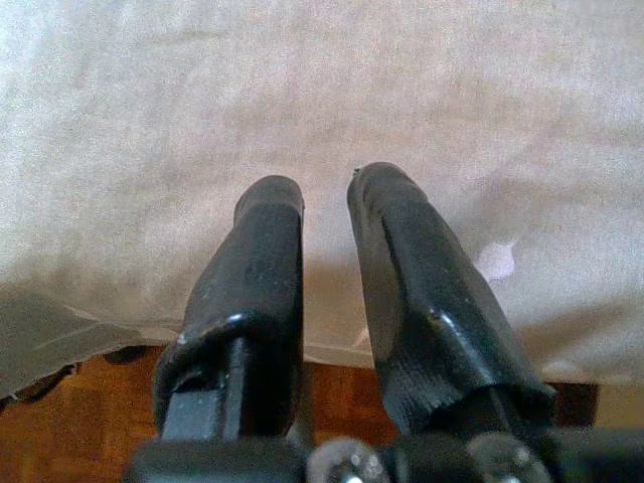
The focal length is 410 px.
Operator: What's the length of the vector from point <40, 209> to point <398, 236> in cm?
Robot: 14.4 cm
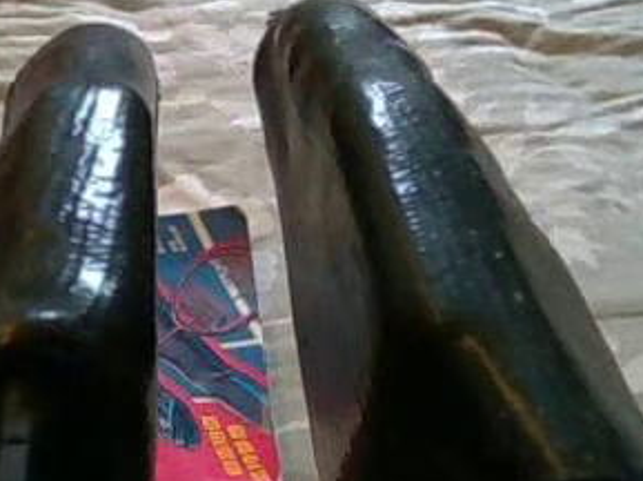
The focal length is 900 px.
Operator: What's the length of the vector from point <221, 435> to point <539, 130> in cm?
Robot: 28.5 cm
